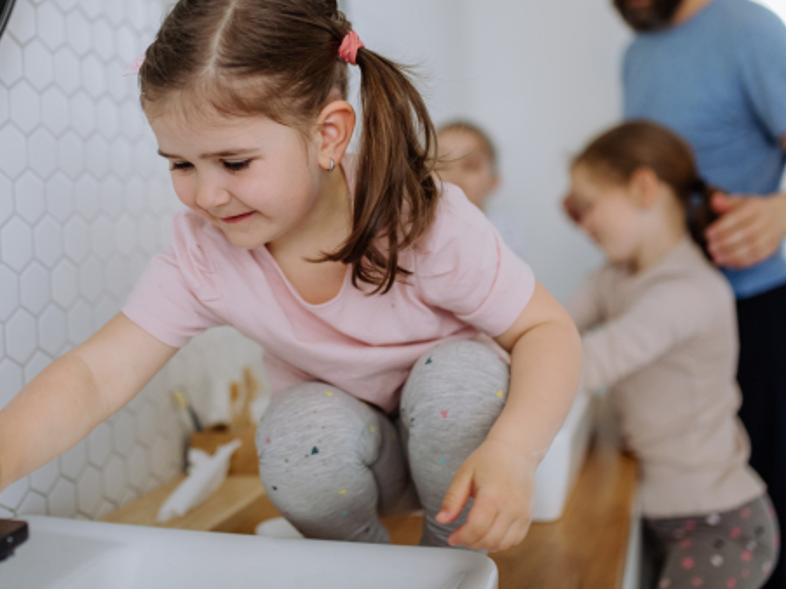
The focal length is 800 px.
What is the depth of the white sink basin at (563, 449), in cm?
111.1
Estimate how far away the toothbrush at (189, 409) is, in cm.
114.9
